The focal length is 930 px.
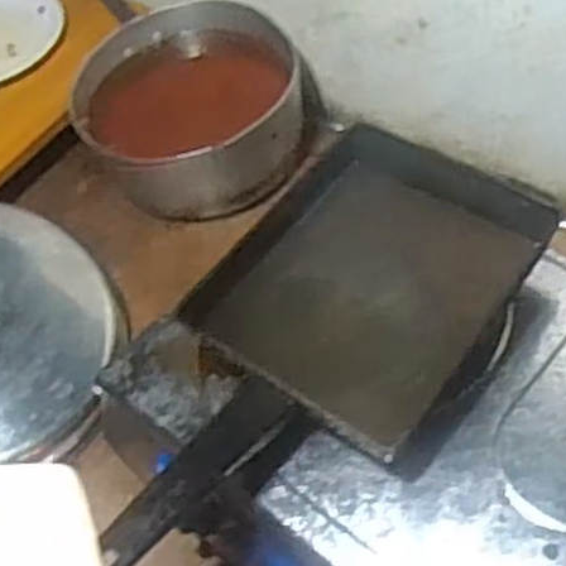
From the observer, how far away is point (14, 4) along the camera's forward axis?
1096 millimetres

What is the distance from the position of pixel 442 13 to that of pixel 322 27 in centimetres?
15.1

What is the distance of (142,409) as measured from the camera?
2.474 feet

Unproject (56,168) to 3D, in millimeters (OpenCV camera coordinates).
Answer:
(-244, -124, 1029)

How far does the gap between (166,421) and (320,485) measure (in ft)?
0.454

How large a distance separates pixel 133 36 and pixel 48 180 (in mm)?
179

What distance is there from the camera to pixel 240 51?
100.5 centimetres

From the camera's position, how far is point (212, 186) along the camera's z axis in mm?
930

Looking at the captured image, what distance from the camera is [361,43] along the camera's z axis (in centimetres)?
92.6

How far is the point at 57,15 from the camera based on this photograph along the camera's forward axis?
109.6 centimetres

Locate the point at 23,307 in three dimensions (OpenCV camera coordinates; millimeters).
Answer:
(-234, 22, 871)

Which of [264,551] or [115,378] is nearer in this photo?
[264,551]

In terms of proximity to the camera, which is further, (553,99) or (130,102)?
(130,102)

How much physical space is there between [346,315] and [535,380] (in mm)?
154

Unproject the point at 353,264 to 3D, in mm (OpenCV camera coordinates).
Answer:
(58, -15, 761)

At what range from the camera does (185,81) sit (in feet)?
3.314

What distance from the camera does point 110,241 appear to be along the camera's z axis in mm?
1039

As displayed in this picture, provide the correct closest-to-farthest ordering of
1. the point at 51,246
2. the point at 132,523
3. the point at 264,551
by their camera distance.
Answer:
1. the point at 132,523
2. the point at 264,551
3. the point at 51,246

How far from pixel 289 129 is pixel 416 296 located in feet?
0.916

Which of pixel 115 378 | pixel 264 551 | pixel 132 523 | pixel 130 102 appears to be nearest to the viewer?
pixel 132 523

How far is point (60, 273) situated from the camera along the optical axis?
891 millimetres

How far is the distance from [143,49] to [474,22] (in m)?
0.370
